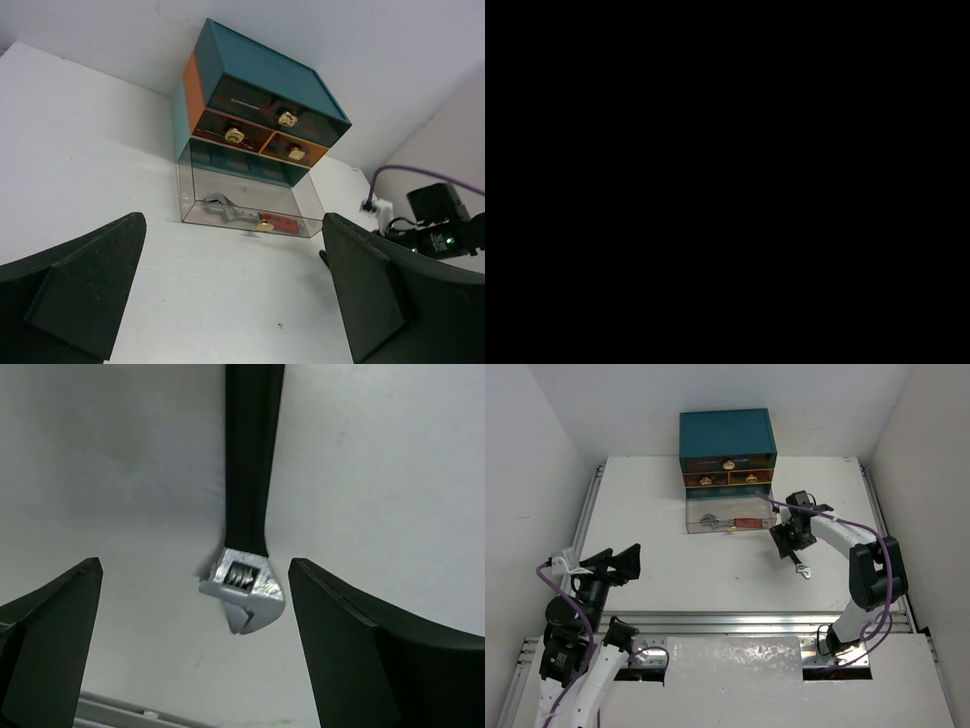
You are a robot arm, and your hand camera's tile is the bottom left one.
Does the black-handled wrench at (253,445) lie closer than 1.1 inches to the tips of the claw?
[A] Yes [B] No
B
